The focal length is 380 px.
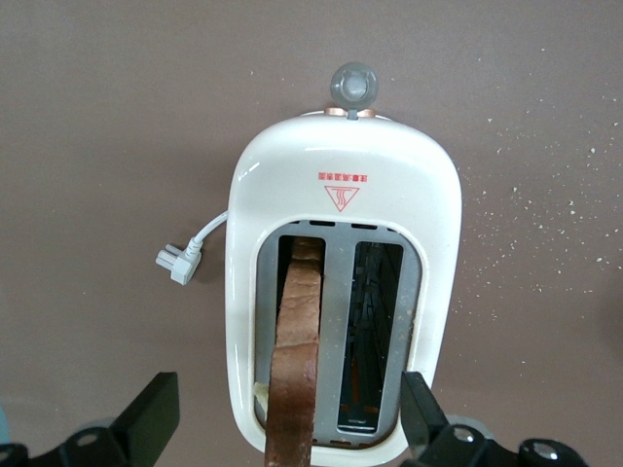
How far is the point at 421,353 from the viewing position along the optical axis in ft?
0.705

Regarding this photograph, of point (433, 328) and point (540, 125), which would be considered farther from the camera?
point (540, 125)

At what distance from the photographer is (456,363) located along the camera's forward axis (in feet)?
1.317

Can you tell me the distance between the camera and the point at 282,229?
7.89 inches

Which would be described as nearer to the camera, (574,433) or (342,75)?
(342,75)

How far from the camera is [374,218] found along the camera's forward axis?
0.191 m

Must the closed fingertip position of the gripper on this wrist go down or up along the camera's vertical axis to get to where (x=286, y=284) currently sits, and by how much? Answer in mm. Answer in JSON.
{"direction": "up", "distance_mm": 38}

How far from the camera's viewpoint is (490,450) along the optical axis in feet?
0.326

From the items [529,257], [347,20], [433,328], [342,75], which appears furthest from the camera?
[529,257]

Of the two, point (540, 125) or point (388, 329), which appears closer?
point (388, 329)

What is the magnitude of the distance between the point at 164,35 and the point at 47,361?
38.4 cm

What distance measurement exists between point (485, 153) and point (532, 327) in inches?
7.42

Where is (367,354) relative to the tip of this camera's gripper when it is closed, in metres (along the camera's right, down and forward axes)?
(0.043, 0.011, 0.072)

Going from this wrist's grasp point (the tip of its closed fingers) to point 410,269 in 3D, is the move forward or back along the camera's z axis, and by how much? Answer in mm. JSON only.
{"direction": "forward", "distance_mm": 39}

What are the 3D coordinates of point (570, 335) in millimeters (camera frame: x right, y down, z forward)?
(262, 100, 383)

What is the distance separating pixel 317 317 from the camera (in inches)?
6.83

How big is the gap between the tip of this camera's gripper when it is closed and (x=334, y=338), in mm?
61

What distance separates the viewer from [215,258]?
0.379 metres

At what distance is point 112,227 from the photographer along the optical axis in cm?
37.7

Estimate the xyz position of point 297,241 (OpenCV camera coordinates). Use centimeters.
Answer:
(-1.1, 0.3, 23.2)

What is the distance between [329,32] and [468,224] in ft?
0.690

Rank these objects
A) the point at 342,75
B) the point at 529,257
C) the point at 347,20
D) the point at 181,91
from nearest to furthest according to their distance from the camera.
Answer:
the point at 342,75 < the point at 347,20 < the point at 181,91 < the point at 529,257

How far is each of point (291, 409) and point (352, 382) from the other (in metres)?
0.105

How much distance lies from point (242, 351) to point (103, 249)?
24.4 cm

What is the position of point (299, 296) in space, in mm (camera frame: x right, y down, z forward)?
(-8, 29, 186)

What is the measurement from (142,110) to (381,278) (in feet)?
0.880

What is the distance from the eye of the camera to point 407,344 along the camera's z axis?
0.216 meters
